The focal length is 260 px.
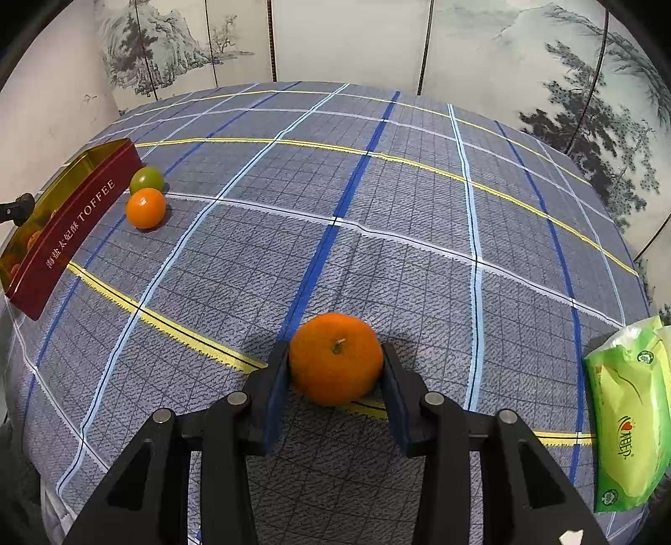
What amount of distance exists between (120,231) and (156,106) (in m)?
0.579

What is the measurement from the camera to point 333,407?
0.111 m

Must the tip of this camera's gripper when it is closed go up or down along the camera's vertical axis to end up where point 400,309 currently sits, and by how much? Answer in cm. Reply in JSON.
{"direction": "up", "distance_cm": 2.3}

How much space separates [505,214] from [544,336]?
0.120m

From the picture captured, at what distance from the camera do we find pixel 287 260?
15.8 centimetres

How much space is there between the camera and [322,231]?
17.1 cm

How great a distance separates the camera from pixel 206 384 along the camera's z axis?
0.378 feet

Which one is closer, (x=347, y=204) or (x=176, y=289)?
(x=176, y=289)

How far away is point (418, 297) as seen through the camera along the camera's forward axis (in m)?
0.145

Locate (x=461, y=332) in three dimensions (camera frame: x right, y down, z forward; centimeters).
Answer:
(7.3, 2.7, 13.3)

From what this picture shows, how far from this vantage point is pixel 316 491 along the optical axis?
0.290 feet

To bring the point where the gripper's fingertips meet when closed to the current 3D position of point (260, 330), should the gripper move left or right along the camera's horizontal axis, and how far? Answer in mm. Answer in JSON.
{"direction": "left", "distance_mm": 40}

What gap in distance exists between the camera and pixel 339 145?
24.1cm

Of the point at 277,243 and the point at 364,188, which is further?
the point at 364,188

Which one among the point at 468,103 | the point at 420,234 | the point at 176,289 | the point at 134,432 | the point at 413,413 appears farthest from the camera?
the point at 468,103

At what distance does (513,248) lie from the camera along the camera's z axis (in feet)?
0.558

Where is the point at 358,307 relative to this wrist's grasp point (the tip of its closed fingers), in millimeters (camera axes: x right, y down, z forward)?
(13, -24, 12)

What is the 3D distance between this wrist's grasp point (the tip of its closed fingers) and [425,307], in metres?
0.058

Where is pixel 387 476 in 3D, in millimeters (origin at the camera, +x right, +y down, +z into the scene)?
(24, 87, 92)

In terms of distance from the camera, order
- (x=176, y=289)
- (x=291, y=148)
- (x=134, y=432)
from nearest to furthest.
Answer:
(x=134, y=432)
(x=176, y=289)
(x=291, y=148)

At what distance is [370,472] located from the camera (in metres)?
0.093

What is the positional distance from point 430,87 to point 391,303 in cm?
78.4

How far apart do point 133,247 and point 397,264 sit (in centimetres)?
20.8

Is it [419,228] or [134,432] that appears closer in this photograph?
[134,432]

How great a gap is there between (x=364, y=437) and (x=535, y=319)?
137 mm

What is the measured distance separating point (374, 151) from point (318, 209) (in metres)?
0.110

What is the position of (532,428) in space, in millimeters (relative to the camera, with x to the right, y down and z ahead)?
(114, 82, 98)
